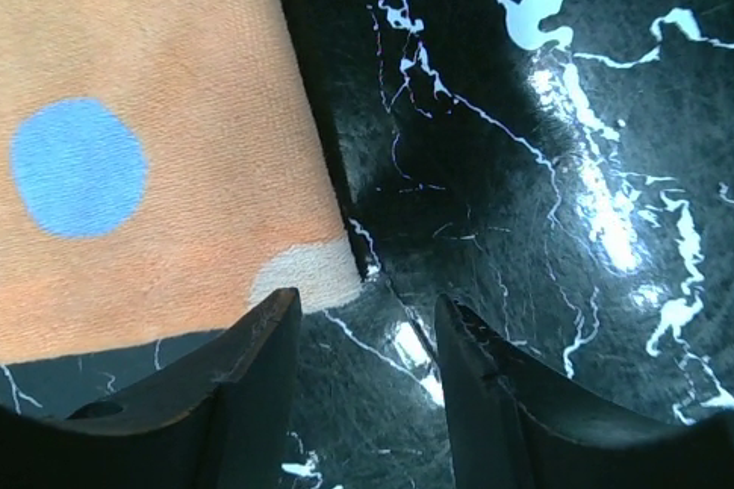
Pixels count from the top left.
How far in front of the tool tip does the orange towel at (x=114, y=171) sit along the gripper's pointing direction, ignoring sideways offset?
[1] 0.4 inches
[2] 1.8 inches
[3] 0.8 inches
[2]
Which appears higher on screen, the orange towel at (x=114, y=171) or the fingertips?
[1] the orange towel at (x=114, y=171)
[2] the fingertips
[1]
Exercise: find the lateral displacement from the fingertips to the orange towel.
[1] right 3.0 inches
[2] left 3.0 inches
[2]
